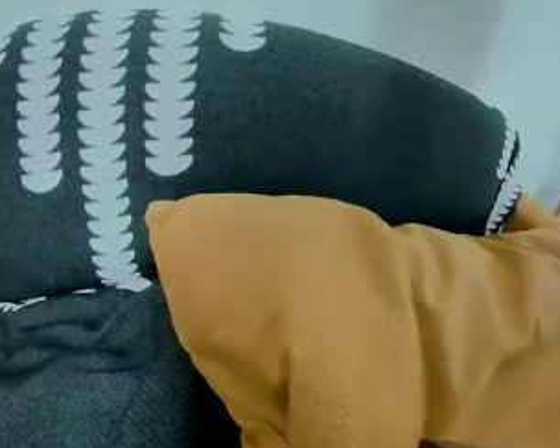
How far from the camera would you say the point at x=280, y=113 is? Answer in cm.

31.3 centimetres or so.

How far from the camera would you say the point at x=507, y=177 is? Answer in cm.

42.1 centimetres or so.

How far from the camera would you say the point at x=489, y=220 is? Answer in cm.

43.7 centimetres or so.

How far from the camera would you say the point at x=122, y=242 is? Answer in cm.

30.2 centimetres or so.

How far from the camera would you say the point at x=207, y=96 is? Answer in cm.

29.1 centimetres or so.

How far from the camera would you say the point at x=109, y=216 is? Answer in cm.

29.3 centimetres or so.

